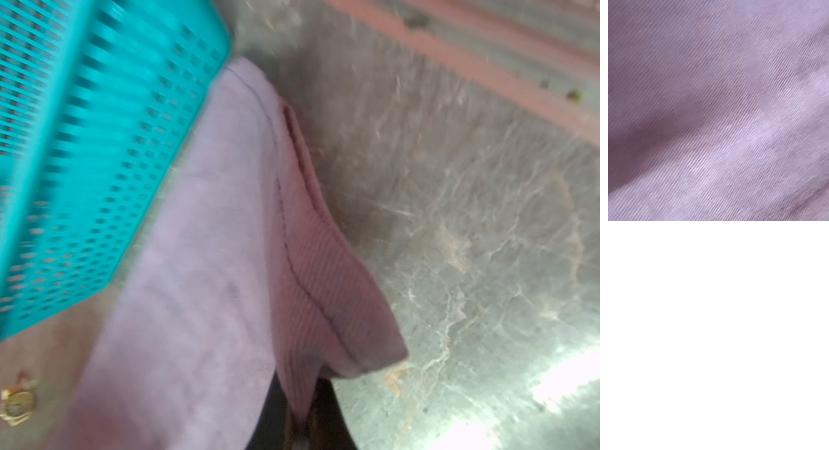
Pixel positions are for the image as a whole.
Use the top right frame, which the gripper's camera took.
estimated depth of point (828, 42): 5.8 in.
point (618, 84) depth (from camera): 4.9 in.
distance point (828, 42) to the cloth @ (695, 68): 3.2 in.
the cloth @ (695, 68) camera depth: 5.3 in.
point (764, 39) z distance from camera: 5.5 in.
